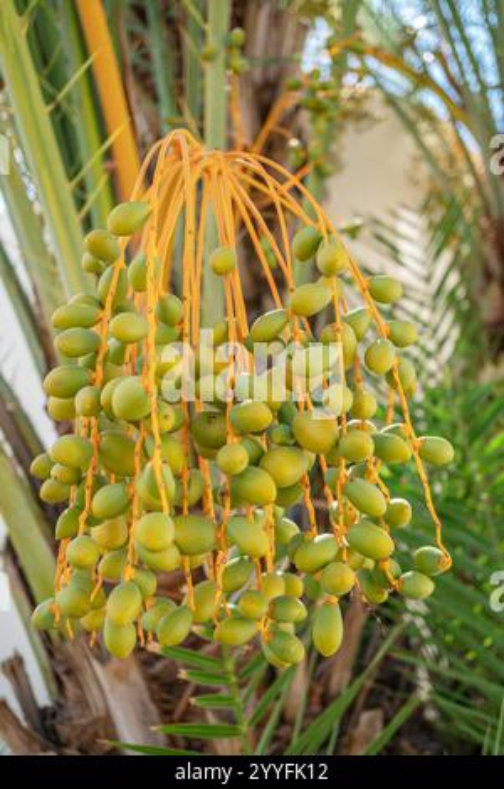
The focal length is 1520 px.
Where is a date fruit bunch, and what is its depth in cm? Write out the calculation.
Location: (229, 423)
Endpoints: (219, 151), (239, 645)
Size in the image = √((239 − 219)² + (645 − 151)²) = 494 px
Real size ≈ 32.0 cm
Depth = focal length × real size / size in the image = 1520 × 32.0 / 494 = 98.5 cm
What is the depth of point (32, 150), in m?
1.30
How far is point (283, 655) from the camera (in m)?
0.99
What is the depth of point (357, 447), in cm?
94.7
